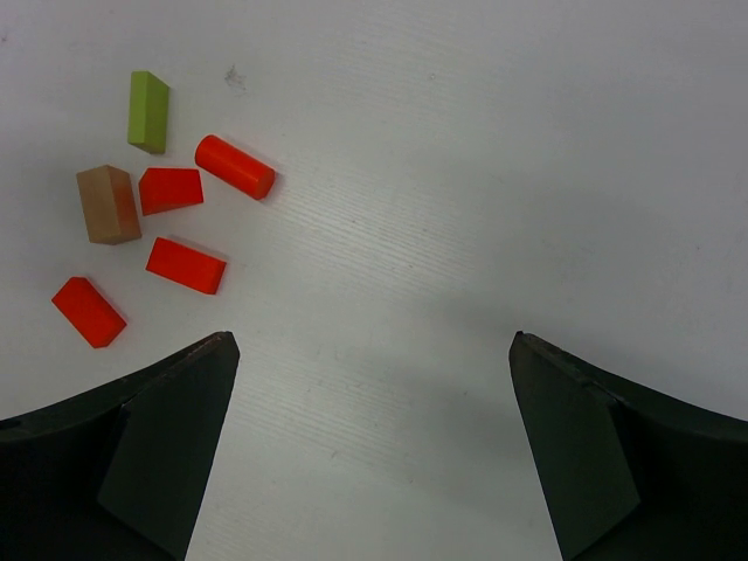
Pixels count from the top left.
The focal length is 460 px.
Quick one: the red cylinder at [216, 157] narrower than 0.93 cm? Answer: no
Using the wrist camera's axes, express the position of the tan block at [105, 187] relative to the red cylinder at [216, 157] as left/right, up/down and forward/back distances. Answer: 7.9 cm to the left, 1.8 cm down and 0.8 cm forward
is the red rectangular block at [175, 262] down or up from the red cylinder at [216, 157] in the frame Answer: down
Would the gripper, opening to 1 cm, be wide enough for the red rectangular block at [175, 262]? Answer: no
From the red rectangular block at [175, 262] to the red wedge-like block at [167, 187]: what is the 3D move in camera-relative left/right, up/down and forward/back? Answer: 0.6 cm to the left, 5.2 cm up and 0.0 cm back
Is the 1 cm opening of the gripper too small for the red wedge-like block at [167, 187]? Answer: yes
